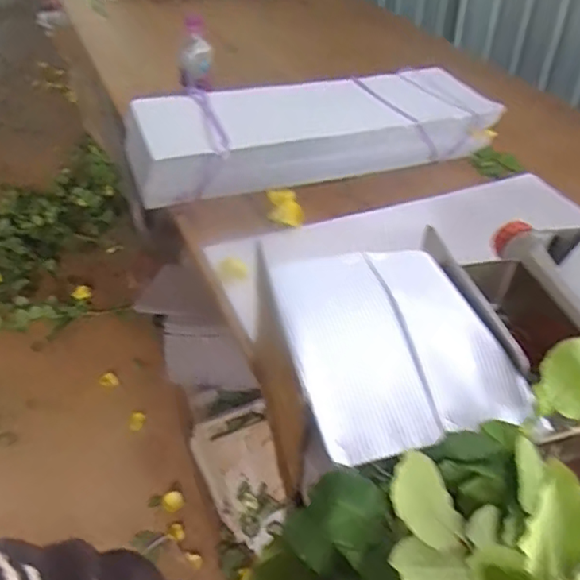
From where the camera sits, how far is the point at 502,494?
370mm

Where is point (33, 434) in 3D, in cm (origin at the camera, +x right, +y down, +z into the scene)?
(-76.6, 43.1, 172.1)

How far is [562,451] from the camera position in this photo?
56.3cm

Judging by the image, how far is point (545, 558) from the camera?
0.295m

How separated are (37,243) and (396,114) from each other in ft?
6.296

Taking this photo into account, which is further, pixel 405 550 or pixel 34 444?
pixel 34 444

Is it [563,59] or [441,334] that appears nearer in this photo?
[441,334]

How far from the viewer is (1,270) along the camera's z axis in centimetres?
221.3

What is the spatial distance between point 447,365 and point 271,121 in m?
0.559

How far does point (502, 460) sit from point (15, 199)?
2337 mm

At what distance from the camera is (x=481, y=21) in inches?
61.66

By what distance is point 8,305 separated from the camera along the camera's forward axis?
2.004m

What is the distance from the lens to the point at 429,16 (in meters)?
1.733

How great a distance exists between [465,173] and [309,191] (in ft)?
0.912

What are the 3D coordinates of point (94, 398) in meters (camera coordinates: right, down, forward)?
(-0.601, 0.334, 1.774)

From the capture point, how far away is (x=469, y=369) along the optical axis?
45.3cm

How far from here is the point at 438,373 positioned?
447mm

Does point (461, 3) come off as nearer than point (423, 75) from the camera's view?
No

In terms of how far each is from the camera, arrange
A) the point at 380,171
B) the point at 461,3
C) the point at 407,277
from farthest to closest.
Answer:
1. the point at 461,3
2. the point at 380,171
3. the point at 407,277

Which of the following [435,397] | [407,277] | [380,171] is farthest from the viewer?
[380,171]

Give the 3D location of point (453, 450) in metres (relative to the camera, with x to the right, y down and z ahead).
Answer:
(0.108, 0.106, 0.382)

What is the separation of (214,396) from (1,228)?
1.525m

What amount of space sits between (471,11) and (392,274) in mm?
1366
